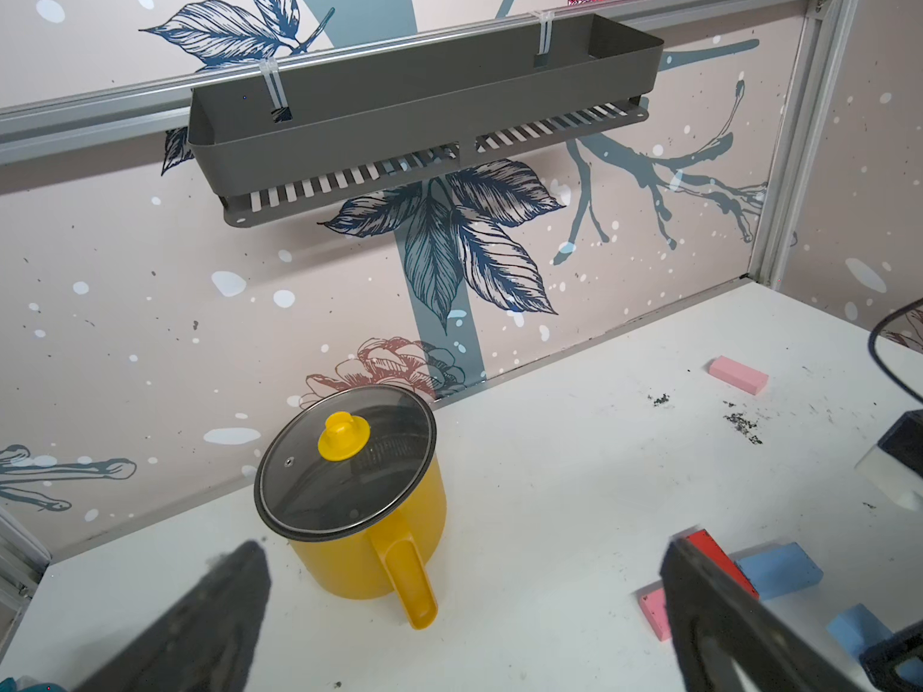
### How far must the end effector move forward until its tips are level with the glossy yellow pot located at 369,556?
16.0 cm

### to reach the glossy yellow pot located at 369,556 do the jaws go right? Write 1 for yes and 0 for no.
0

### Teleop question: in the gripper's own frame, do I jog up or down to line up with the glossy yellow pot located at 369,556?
down

